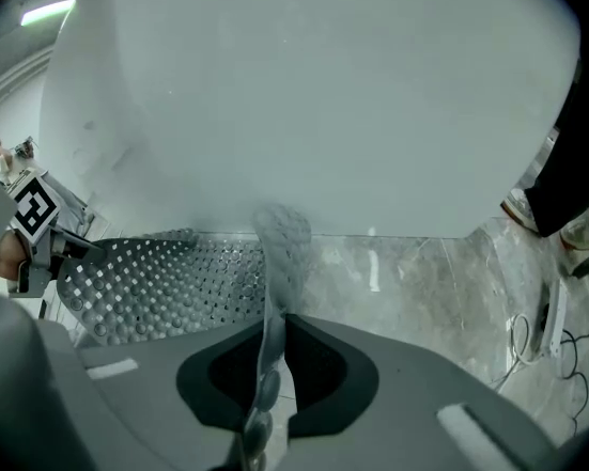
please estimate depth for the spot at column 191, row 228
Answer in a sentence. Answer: Relative to the camera, the spot at column 191, row 228 sits at a depth of 449 millimetres.
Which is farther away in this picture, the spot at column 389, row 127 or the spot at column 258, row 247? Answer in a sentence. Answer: When the spot at column 389, row 127 and the spot at column 258, row 247 are compared by camera distance, the farther is the spot at column 258, row 247.
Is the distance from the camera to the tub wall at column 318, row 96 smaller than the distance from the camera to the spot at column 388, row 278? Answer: yep
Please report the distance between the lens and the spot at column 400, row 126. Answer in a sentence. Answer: In camera coordinates, the spot at column 400, row 126 has a depth of 151 millimetres.
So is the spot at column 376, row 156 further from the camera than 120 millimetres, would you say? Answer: yep
